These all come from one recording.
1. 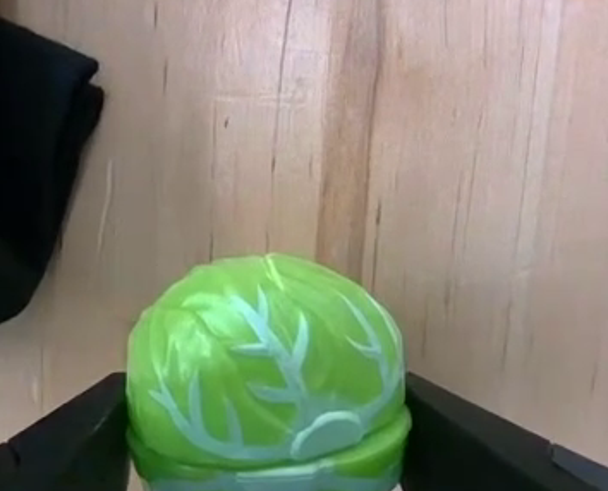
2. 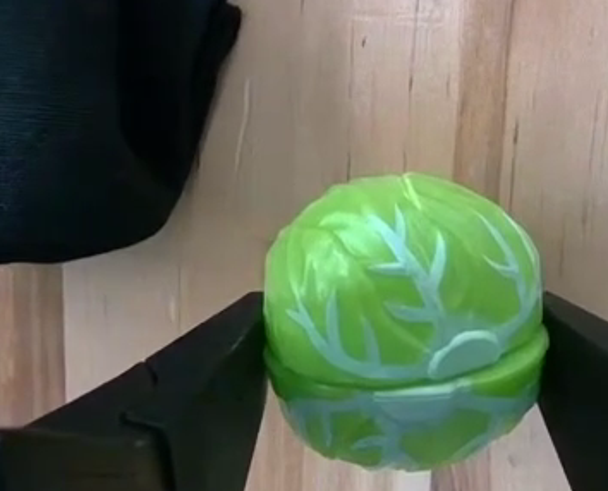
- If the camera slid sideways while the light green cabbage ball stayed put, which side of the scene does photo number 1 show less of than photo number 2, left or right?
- Left.
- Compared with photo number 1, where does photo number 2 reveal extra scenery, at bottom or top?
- Bottom.
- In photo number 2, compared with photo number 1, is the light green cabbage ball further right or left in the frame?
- Right.
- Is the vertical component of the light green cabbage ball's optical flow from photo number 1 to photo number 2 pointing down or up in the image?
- Up.
